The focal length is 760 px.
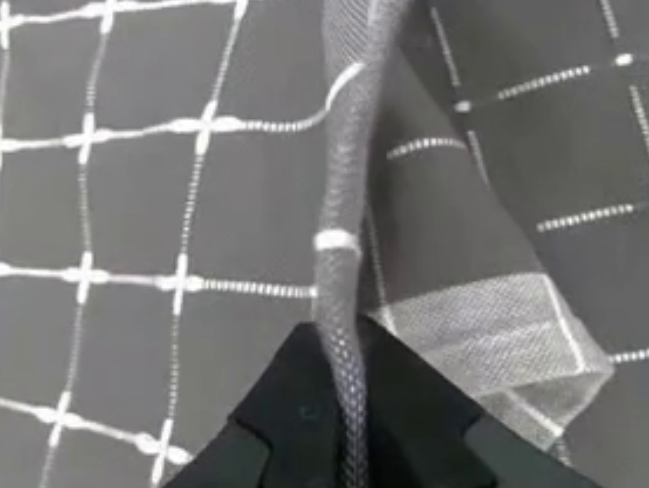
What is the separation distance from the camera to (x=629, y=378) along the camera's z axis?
0.159 m

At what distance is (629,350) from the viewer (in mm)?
160

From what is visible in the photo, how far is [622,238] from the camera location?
0.162 meters

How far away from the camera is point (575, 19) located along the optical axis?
0.541 feet

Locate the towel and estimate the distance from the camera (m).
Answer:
(343, 390), 0.086 m

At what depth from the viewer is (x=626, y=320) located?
16.1 cm

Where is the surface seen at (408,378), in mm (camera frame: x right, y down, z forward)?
(9, 15, 86)

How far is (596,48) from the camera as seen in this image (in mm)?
164

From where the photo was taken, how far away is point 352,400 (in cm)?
8.5

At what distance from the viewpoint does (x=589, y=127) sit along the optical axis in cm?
16.5
